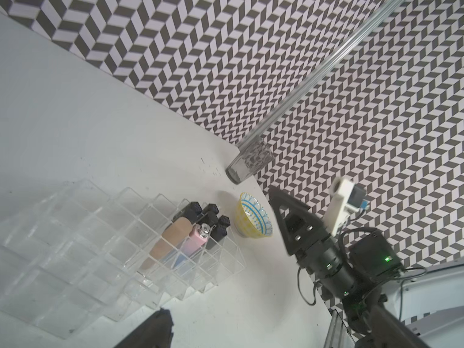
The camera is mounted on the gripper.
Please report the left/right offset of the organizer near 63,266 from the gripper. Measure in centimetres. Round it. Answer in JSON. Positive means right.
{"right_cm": -20}
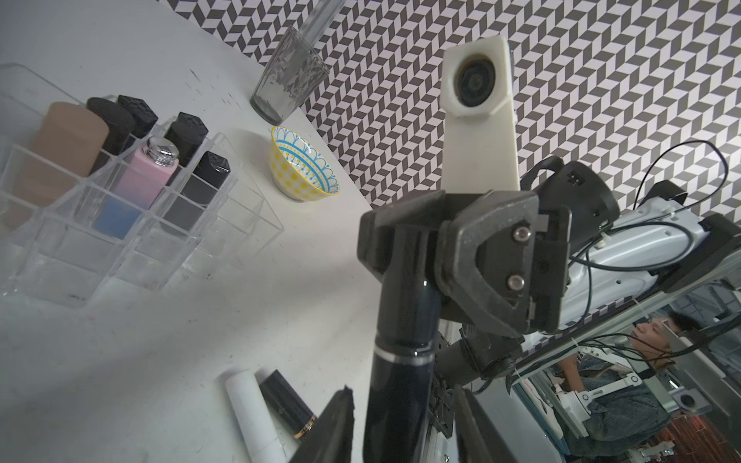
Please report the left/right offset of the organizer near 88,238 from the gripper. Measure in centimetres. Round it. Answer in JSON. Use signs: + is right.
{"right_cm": -19}
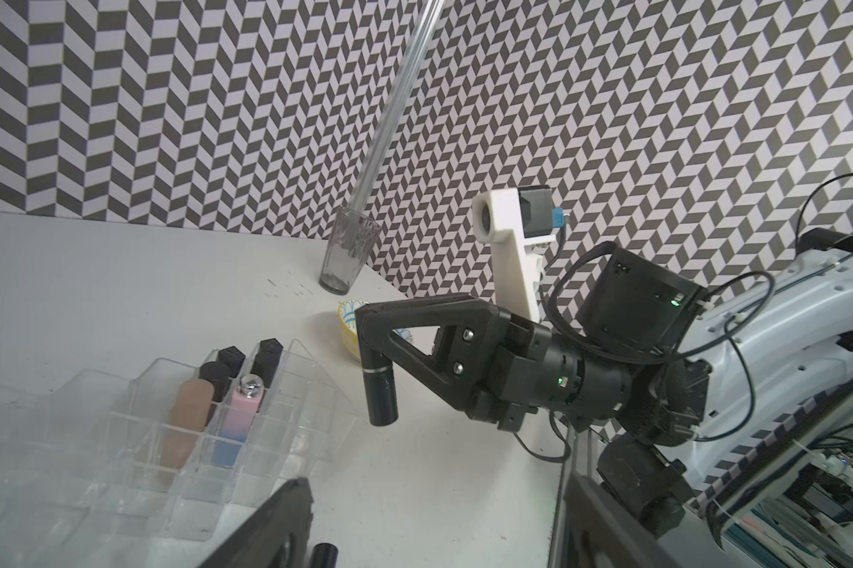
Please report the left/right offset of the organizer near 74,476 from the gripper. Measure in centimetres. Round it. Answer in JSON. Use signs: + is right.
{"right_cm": -25}
